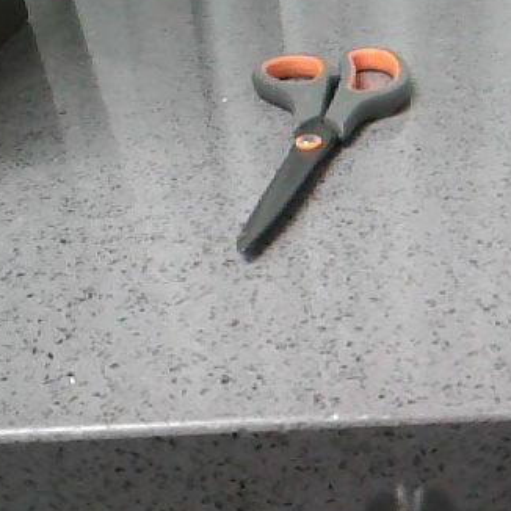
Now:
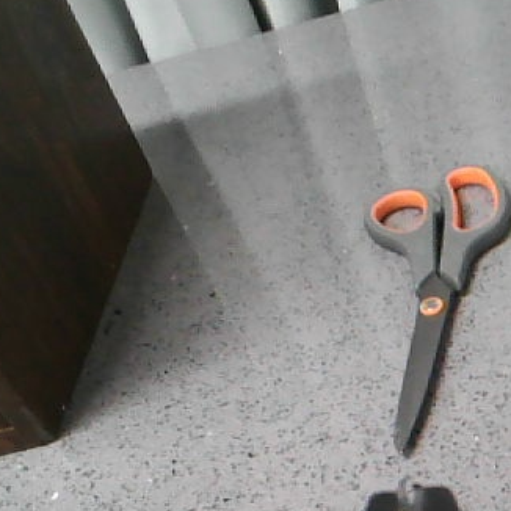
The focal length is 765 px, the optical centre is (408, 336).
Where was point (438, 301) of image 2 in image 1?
[316, 138]
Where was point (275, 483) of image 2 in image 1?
[84, 267]
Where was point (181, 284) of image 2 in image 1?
[29, 101]
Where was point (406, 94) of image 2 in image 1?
[323, 2]
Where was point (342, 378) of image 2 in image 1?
[192, 193]
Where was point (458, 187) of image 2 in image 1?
[360, 68]
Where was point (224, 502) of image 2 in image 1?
[18, 276]
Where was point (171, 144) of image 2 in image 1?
[57, 1]
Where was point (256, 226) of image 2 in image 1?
[131, 69]
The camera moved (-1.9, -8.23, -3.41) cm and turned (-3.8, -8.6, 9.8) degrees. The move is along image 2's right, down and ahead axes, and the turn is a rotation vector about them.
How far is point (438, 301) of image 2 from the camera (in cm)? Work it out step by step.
Same point in image 1: (316, 138)
Lens distortion: small
Without the rotation = (316, 138) rotated by (3.8, 8.6, -9.8) degrees = (393, 94)
Disparity in y = 94 − 301 = -207 px
Pixels from centre = 94 − 336 = -242 px
Depth = (focal length × move down − pixels from centre × move ahead) ÷ disparity = (765 × (-8.23) − (-242) × (-3.41)) ÷ (-207) = (-6295.95 − 825.22) ÷ (-207) = -7121.17 ÷ (-207) = 34.4 cm
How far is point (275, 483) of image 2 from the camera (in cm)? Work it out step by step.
Same point in image 1: (84, 267)
Lens distortion: small
Without the rotation = (84, 267) rotated by (3.8, 8.6, -9.8) degrees = (200, 265)
Disparity in y = 265 − 483 = -218 px
Pixels from centre = 265 − 336 = -71 px
Depth = (focal length × move down − pixels from centre × move ahead) ÷ disparity = (765 × (-8.23) − (-71) × (-3.41)) ÷ (-218) = (-6295.95 − 242.11) ÷ (-218) = -6538.06 ÷ (-218) = 30.0 cm
